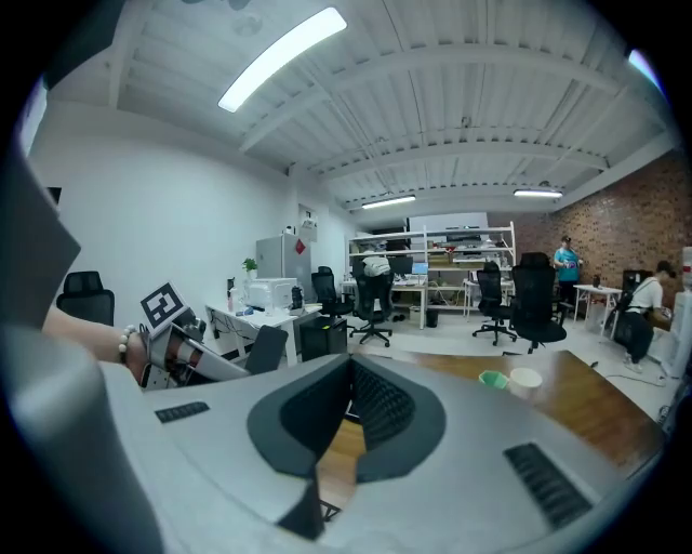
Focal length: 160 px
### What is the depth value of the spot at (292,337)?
116.3 cm

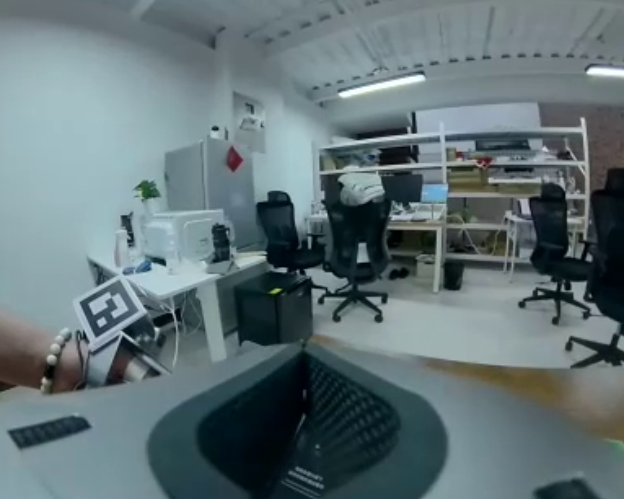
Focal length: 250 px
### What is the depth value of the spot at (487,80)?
258.6 cm

